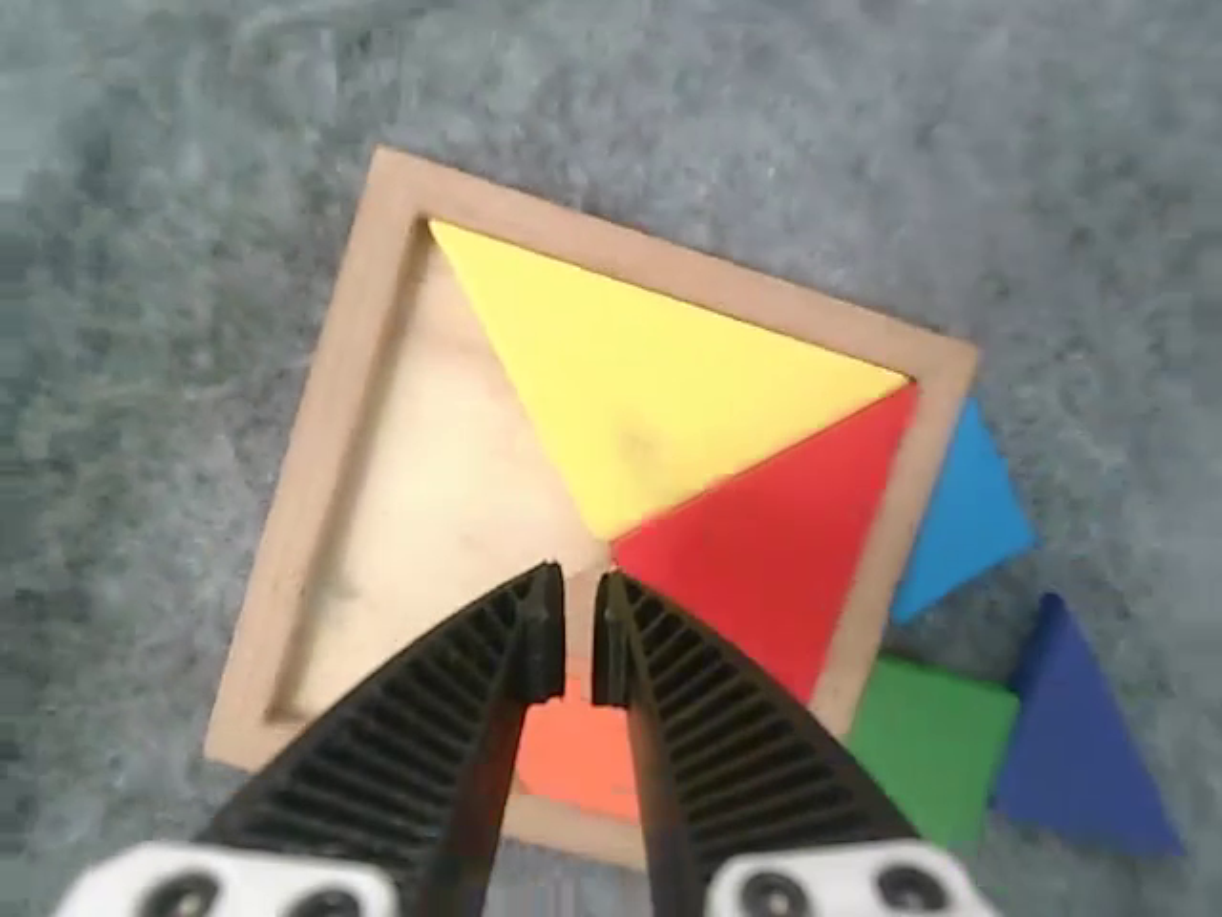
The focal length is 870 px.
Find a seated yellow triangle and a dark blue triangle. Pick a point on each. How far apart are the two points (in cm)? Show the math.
Seated yellow triangle: pixel (655, 396), depth ≈ 16.9 cm
Dark blue triangle: pixel (1075, 778), depth ≈ 18.6 cm
Offset in the image plane ≈ 12.1 cm
Depth offset = 18.6 - 16.9 = 1.7 cm
Total distance = √(offset in the image plane² + depth offset²) = √(12.1² + 1.7²) = 12.2 cm
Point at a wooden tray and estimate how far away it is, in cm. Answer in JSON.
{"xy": [409, 409], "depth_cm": 17.2}
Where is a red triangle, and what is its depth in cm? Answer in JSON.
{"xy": [757, 554], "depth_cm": 17.2}
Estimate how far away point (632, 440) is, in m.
0.169
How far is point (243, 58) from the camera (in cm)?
16.8
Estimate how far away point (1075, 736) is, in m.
0.185
